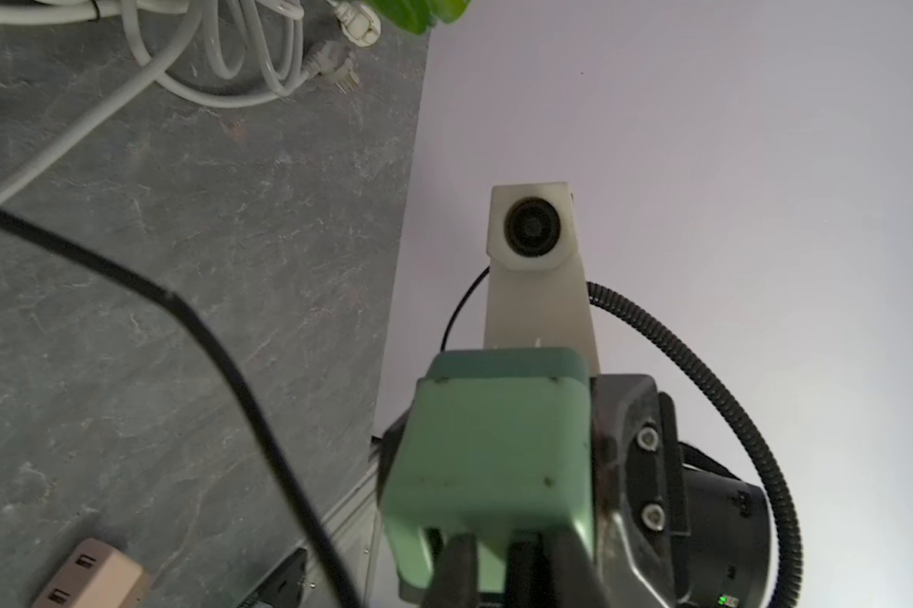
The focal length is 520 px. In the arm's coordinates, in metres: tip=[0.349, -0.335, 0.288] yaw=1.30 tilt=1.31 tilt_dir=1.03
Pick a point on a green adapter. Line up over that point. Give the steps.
Green adapter: pixel (491, 441)
Spot straight below the gripper: (500, 558)
Offset right in the picture ≈ 0.014 m
Offset up in the picture ≈ 0.012 m
Picture right, in the arm's axes = (cos(yaw), sin(yaw)) = (cos(1.30), sin(1.30)) = (0.267, 0.964)
Picture up, in the arm's axes = (-sin(yaw), cos(yaw)) = (-0.964, 0.267)
Move = offset right × picture right + offset up × picture up = 0.014 × (0.267, 0.964) + 0.012 × (-0.964, 0.267) = (-0.008, 0.017) m
New position = tip + move = (0.349, -0.335) + (-0.008, 0.017) = (0.341, -0.318) m
Distance to move = √((-0.008)² + 0.017²) = 0.019 m
Lined up already (within 0.02 m)? 0.019 < 0.02, so yes
